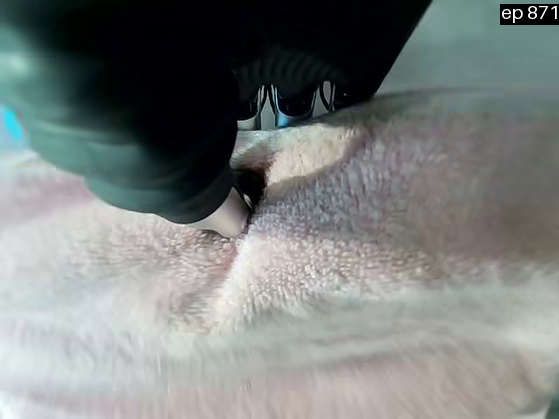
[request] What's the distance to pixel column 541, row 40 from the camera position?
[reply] 16.1 cm
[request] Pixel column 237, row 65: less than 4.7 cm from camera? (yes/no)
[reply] no
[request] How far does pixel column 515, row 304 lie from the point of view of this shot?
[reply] 12.5 cm
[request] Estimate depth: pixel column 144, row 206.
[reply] 8.5 cm
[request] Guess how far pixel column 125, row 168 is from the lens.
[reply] 6.9 cm
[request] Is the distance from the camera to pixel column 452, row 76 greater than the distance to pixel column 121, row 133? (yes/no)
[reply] yes
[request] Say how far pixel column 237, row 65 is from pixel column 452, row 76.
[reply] 15.7 cm
